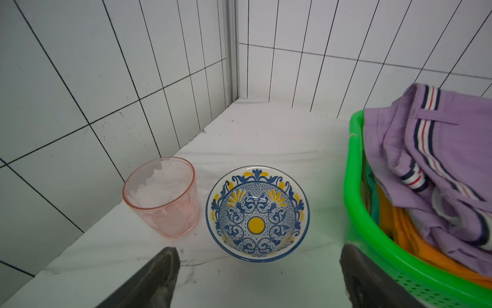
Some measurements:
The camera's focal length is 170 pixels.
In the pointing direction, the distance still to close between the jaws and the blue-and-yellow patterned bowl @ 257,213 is one hundred fifteen millimetres.
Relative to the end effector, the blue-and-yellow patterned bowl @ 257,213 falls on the right.
